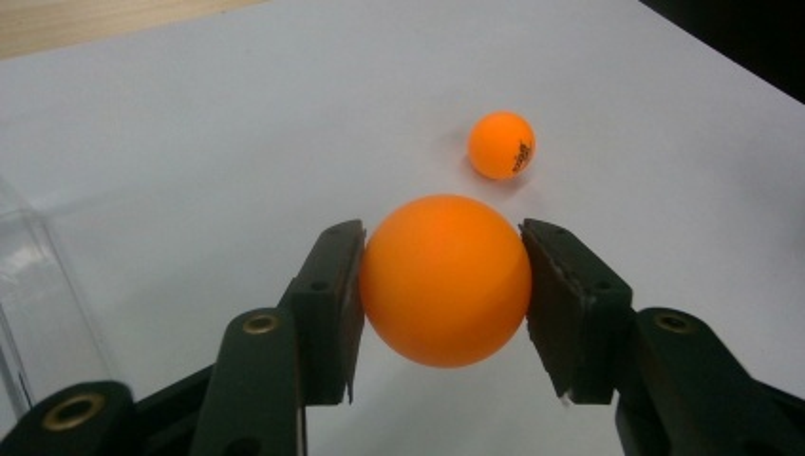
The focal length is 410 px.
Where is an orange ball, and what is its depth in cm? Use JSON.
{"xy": [443, 280], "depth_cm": 7.1}
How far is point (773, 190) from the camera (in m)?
0.311
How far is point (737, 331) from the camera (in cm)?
23.6
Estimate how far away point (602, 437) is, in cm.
19.0
